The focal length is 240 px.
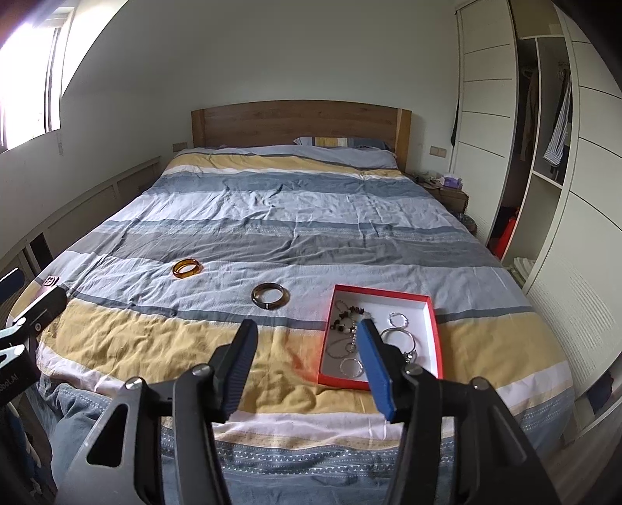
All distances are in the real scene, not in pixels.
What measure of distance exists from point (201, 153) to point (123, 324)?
1.500 metres

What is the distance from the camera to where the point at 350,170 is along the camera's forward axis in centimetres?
144.7

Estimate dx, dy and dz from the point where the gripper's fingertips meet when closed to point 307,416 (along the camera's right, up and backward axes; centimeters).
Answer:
(-0.1, -18.6, -16.1)

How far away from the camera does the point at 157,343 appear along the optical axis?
14.64 inches

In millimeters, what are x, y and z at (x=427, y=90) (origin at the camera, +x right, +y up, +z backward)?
(1025, 1465, -1459)

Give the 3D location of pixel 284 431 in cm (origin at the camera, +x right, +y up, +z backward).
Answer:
(-3.1, -23.0, -26.2)

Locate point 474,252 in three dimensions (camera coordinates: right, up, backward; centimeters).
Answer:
(56.5, 3.1, -66.3)

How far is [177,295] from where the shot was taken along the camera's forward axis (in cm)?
48.8

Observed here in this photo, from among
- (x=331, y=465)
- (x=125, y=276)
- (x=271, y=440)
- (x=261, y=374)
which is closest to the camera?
(x=331, y=465)

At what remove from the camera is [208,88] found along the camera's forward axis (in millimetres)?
1529

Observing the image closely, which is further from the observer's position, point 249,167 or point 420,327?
point 249,167

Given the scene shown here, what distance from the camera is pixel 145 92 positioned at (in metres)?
1.372

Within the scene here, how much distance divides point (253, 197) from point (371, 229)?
0.537 m

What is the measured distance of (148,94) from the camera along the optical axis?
1424 millimetres

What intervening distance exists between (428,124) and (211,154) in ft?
5.905

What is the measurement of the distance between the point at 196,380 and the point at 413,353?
40.1 centimetres

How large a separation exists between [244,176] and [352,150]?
0.809m

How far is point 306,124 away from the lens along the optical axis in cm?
168.4

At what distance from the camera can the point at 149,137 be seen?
1664 millimetres

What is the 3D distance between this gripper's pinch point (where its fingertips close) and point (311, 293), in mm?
385

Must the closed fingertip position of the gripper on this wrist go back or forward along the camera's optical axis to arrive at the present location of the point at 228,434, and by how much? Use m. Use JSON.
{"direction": "forward", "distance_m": 0.121}

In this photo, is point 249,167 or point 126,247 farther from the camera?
point 249,167

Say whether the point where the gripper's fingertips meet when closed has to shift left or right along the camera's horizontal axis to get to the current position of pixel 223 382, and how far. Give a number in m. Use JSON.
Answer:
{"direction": "left", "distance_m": 0.030}

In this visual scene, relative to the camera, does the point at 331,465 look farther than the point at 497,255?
No

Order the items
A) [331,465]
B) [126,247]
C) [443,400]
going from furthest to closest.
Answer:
[126,247] → [331,465] → [443,400]

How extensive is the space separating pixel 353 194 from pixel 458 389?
1.073m

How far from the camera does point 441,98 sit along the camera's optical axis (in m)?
1.473
